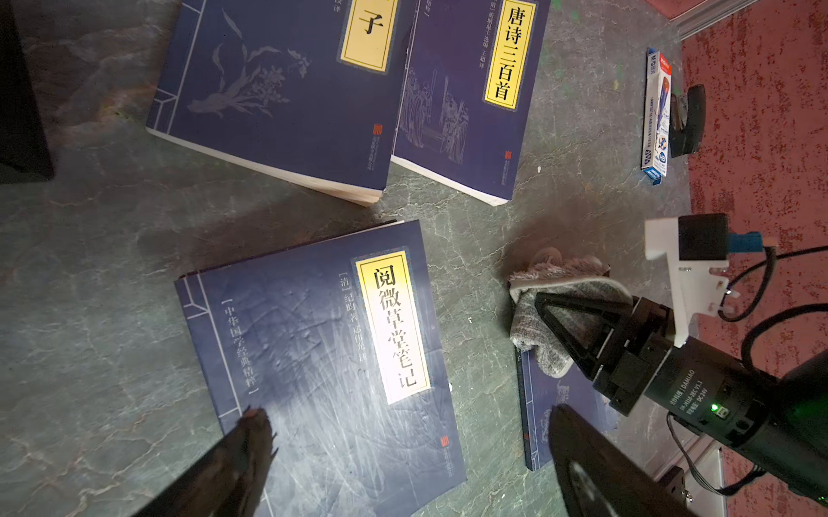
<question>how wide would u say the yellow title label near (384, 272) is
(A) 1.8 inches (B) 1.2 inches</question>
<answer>B</answer>
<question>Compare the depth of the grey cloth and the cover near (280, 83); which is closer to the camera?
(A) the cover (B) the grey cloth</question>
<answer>A</answer>
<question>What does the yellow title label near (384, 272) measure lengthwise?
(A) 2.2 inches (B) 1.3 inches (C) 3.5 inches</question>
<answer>C</answer>
